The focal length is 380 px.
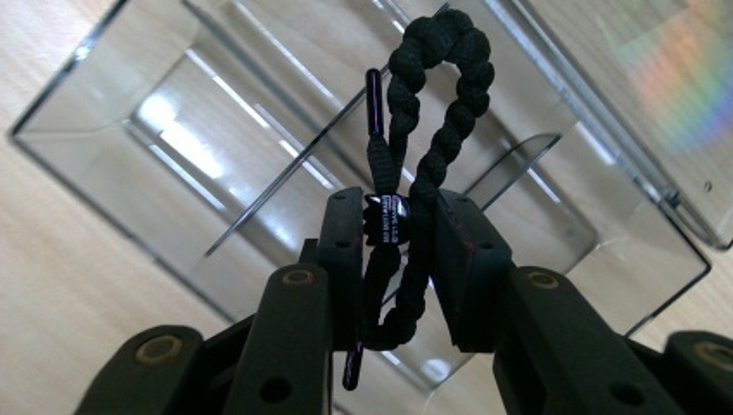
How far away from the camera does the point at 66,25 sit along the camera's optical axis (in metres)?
0.139

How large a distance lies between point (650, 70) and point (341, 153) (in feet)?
0.417

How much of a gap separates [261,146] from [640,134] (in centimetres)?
15.5

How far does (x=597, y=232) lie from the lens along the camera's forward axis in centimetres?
16.2

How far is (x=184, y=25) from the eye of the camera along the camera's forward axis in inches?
5.52

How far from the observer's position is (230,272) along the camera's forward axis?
162 mm

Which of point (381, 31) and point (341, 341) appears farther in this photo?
point (381, 31)

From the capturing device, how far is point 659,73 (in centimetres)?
14.8

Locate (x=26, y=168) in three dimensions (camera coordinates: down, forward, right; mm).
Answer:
(-15, 150, -136)

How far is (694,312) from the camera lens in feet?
0.572

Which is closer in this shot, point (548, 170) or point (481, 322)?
point (481, 322)

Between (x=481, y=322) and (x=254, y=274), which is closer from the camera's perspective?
(x=481, y=322)

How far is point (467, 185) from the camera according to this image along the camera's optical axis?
0.156m

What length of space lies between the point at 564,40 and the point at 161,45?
0.155m

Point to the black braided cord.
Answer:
(445,140)

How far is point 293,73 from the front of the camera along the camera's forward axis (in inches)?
5.69

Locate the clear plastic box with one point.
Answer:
(104, 165)

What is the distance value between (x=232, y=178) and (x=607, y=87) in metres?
0.155

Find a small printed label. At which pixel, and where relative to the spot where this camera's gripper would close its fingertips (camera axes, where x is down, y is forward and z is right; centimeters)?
(389, 220), offset (-0.3, -1.6, -0.3)

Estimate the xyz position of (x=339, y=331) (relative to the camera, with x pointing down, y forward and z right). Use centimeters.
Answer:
(2.5, 7.7, -0.5)
